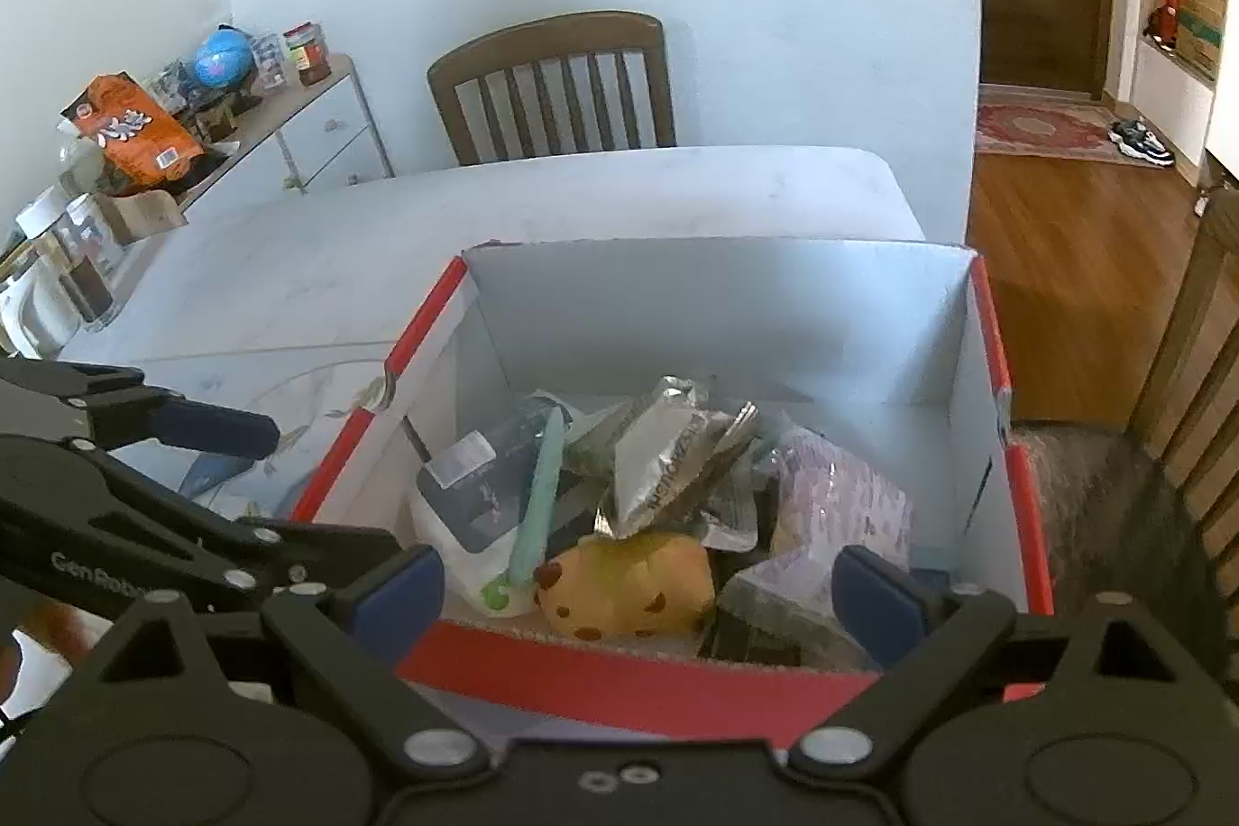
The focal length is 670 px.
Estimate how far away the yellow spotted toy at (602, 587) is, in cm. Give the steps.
Real size ≈ 7.4 cm
Endpoints: (537, 591), (712, 583)
Size in pixels = √((712 − 537)² + (591 − 583)²) = 175 px
Depth = focal length × real size ÷ size in pixels = 670 × 7.4 ÷ 175 = 28.3 cm
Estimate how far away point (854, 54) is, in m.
1.11
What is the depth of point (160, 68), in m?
1.04
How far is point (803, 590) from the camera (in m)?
0.23
